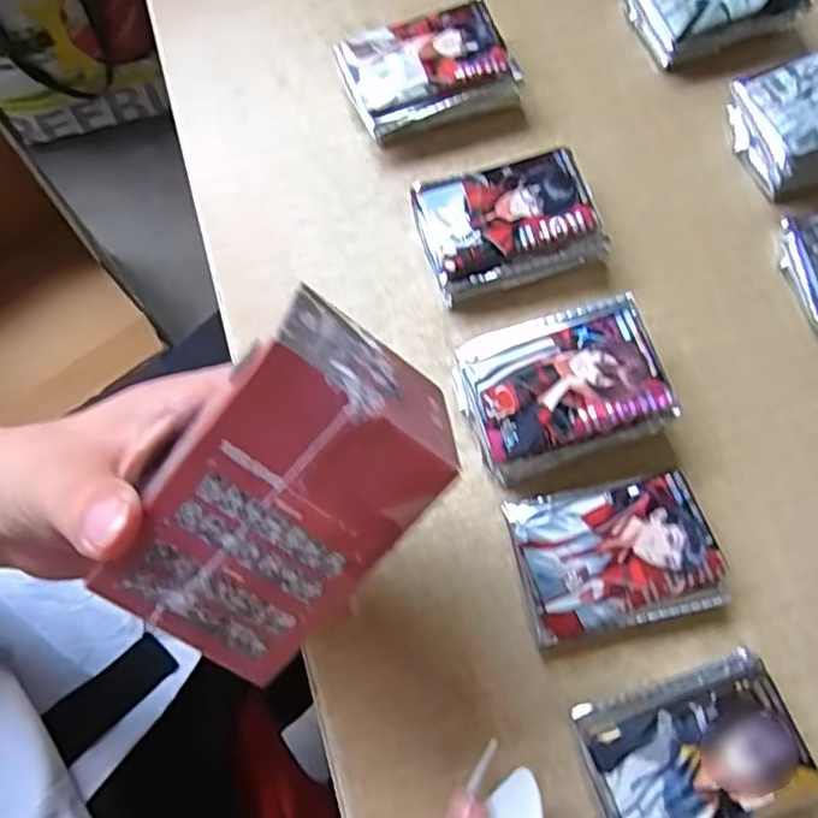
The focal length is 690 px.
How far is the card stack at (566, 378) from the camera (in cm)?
33.5
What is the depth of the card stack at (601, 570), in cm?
32.3
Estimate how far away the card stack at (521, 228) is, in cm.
36.7
